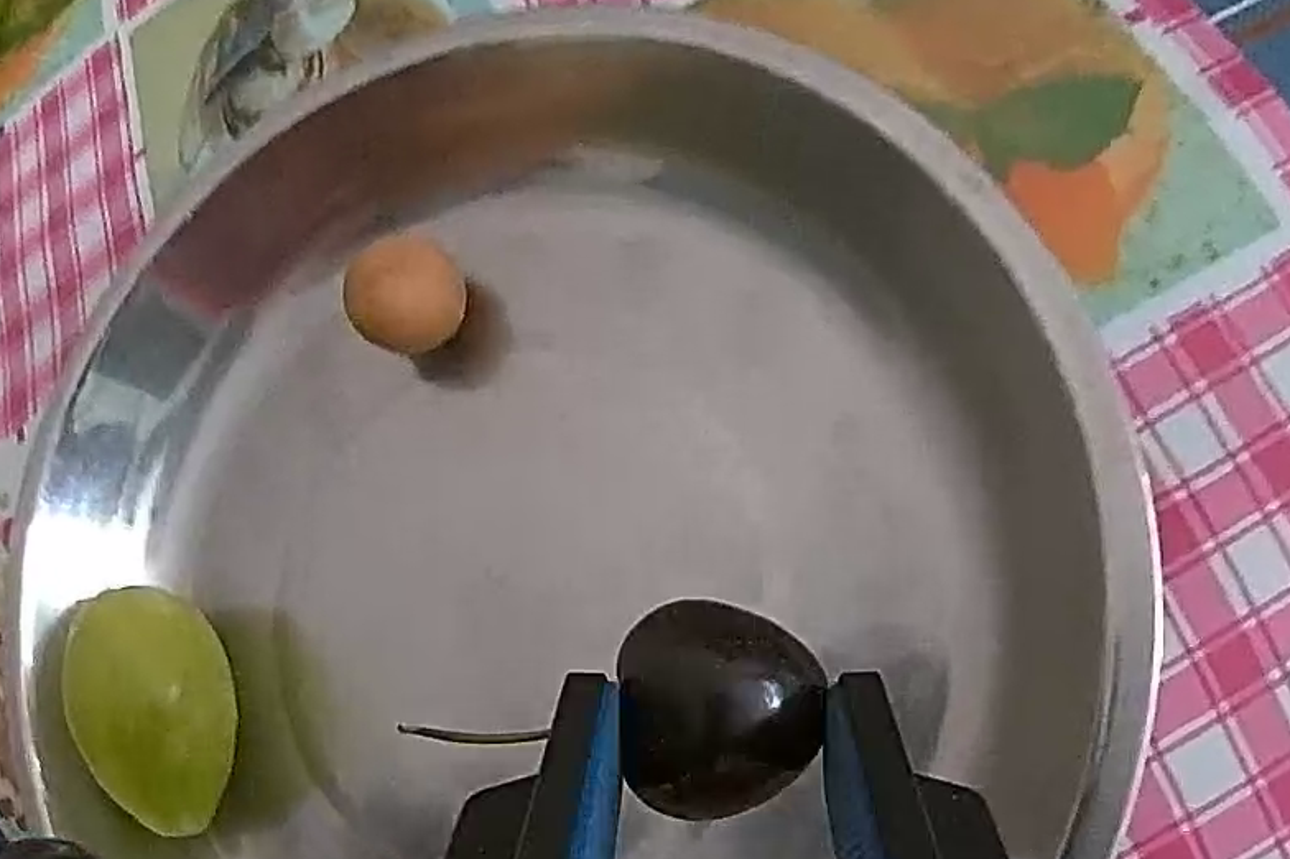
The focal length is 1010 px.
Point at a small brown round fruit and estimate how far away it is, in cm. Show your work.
Location: (400, 290)
Endpoints: (356, 328), (453, 263)
Span in the image = sqrt((453 - 356)^2 + (328 - 263)^2) = 117 px
Physical span: about 2.4 cm
Distance from the camera = focal length * physical span / span in the image = 1010 * 2.4 / 117 = 20.7 cm
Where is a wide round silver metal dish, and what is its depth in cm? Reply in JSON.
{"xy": [765, 357], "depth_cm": 18.8}
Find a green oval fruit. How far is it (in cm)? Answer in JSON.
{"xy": [143, 677], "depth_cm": 17.3}
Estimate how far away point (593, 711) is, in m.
0.107
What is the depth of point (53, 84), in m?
0.277
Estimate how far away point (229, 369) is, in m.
0.216
